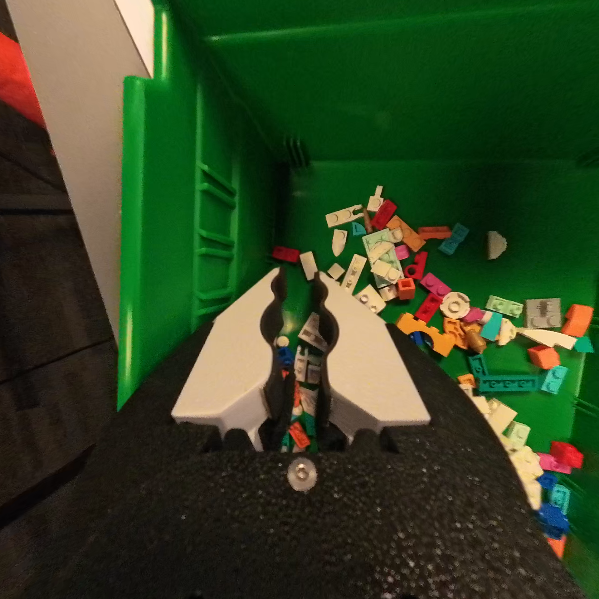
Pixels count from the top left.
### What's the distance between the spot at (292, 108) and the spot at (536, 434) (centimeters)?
21.9

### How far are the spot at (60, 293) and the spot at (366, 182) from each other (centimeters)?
143.6

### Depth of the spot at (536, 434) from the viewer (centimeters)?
14.6

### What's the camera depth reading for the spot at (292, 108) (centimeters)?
11.3

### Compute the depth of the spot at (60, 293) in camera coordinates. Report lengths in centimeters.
109.5

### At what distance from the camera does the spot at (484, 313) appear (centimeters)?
14.0

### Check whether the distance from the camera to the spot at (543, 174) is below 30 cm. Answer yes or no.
Yes.

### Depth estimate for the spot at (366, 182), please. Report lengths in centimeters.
15.1

